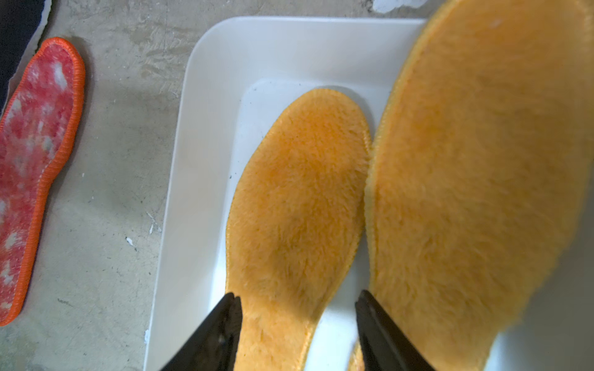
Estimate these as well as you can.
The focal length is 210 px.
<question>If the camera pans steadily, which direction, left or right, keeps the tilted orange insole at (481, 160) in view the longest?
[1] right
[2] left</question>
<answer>1</answer>
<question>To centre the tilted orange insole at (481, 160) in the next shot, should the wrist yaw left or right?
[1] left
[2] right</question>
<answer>2</answer>
